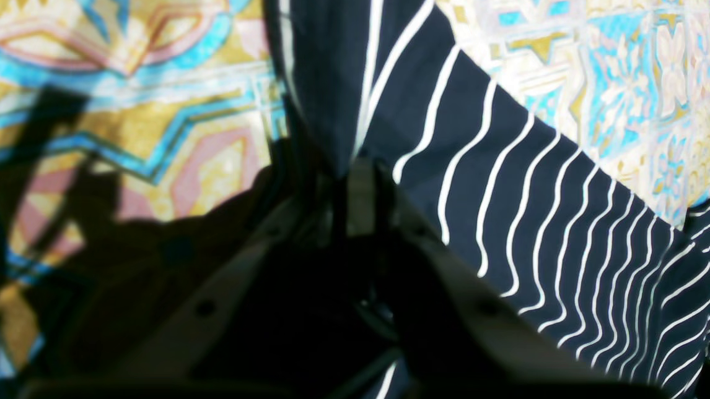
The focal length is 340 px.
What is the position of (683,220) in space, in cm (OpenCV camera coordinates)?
(29.8, 1.9, 30.1)

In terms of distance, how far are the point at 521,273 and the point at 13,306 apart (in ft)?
0.64

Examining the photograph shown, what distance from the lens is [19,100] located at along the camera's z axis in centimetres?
7.2

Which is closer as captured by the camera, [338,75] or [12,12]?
[12,12]

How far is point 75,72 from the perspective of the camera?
76 mm

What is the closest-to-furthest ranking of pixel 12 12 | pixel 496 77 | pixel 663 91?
pixel 12 12 < pixel 496 77 < pixel 663 91

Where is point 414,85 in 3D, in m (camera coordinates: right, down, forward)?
(0.022, -0.043, 0.126)

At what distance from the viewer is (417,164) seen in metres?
0.13

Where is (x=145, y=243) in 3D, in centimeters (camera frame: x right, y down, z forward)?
(-5.5, 1.1, 8.7)

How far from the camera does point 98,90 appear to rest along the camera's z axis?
7.8 centimetres

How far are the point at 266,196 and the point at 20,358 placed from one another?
7.0 cm

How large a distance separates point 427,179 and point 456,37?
2.28 inches

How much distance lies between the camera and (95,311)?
0.08 metres

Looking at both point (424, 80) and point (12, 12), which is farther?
point (424, 80)

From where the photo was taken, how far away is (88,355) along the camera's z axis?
84 mm

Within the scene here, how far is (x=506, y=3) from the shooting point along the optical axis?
0.15 metres

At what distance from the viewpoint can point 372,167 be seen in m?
0.11

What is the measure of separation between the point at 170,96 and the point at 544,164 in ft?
0.56

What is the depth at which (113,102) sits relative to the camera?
8.0 cm

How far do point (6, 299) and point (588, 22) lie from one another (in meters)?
0.27

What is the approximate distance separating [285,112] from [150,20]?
0.04 m

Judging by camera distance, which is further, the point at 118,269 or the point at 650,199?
the point at 650,199

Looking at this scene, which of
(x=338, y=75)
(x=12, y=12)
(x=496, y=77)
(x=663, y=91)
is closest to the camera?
(x=12, y=12)
